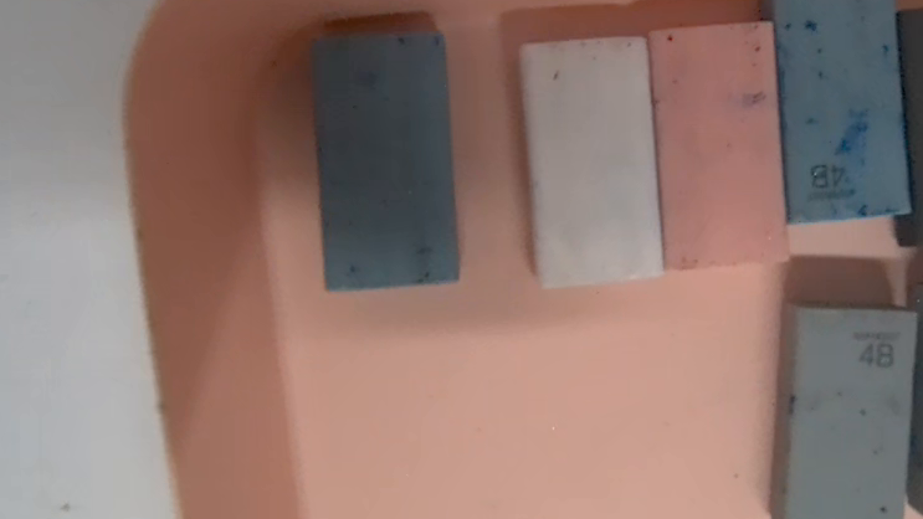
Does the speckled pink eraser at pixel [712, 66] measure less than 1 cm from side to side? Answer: no
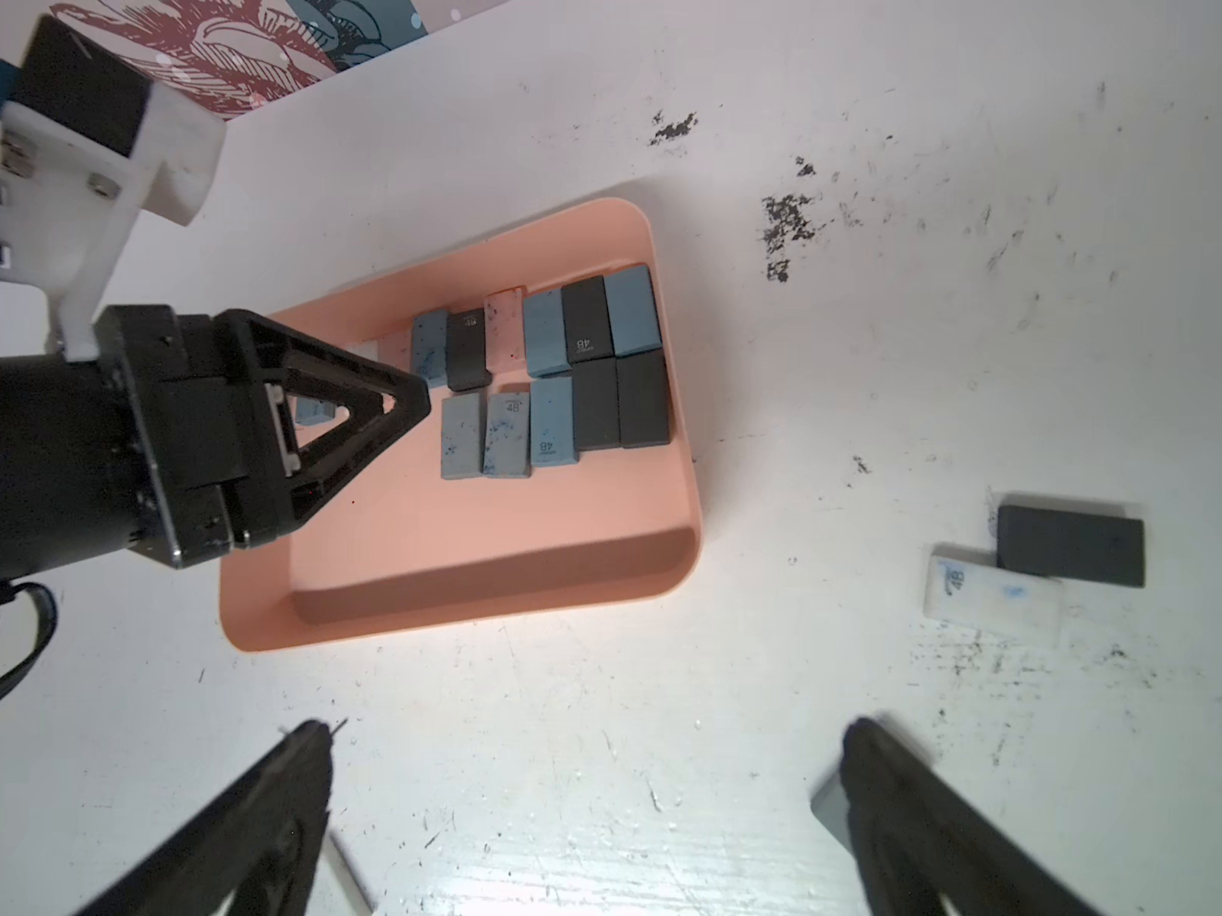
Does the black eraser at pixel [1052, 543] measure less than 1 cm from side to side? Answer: no
